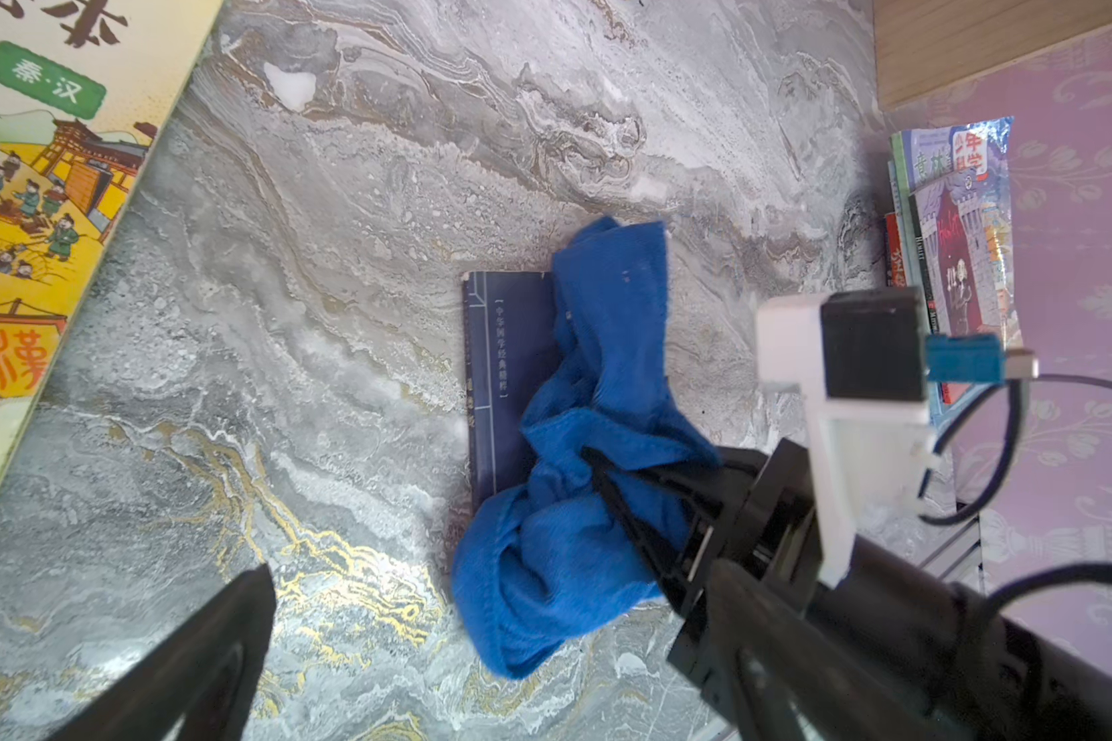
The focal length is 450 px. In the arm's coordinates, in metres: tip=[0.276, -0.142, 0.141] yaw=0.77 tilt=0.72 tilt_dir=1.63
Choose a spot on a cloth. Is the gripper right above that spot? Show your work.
Cloth: at (551, 572)
Spot straight below the gripper: (352, 463)
Gap right in the picture ≈ 0.079 m
Gap up in the picture ≈ -0.046 m
Picture right, in the arm's axes = (cos(yaw), sin(yaw)) = (cos(0.77), sin(0.77)) = (0.718, 0.696)
Picture up, in the arm's axes = (-sin(yaw), cos(yaw)) = (-0.696, 0.718)
Move = gap right × picture right + gap up × picture up = 0.079 × (0.718, 0.696) + (-0.046) × (-0.696, 0.718) = (0.089, 0.022) m
Goal = tip + move = (0.276, -0.142) + (0.089, 0.022) = (0.365, -0.120) m
Distance to move = √(0.089² + 0.022²) = 0.092 m
Lined up (within 0.02 m)? 0.092 ≥ 0.02, so no
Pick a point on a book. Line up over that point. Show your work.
Book: at (25, 48)
Spot straight below the gripper: (352, 463)
Gap right in the picture ≈ -0.115 m
Gap up in the picture ≈ 0.147 m
Picture right, in the arm's axes = (cos(yaw), sin(yaw)) = (cos(0.77), sin(0.77)) = (0.718, 0.696)
Picture up, in the arm's axes = (-sin(yaw), cos(yaw)) = (-0.696, 0.718)
Move = gap right × picture right + gap up × picture up = -0.115 × (0.718, 0.696) + 0.147 × (-0.696, 0.718) = (-0.185, 0.026) m
Goal = tip + move = (0.276, -0.142) + (-0.185, 0.026) = (0.091, -0.116) m
Distance to move = √((-0.185)² + 0.026²) = 0.187 m
Lined up before moving (within 0.02 m)? 0.187 ≥ 0.02, so no
